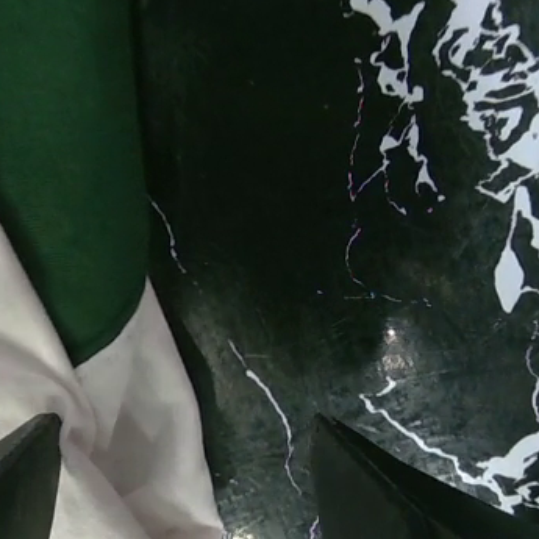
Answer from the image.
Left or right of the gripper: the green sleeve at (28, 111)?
Left
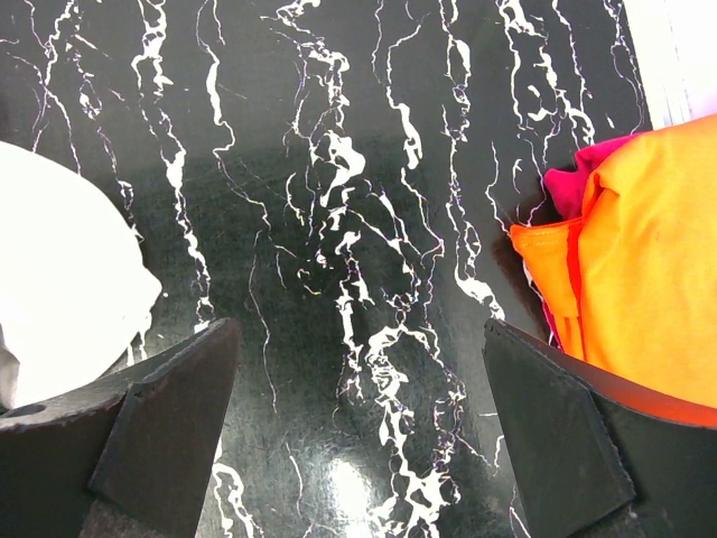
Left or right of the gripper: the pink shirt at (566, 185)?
Right
